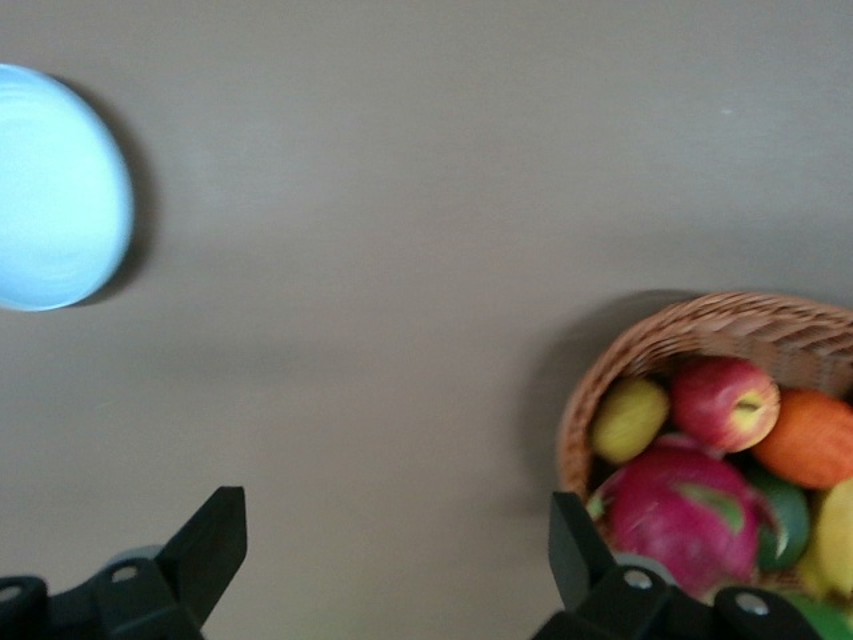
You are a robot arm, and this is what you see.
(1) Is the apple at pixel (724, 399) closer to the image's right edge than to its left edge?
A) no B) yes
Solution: B
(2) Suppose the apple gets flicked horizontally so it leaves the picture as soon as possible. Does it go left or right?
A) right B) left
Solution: A
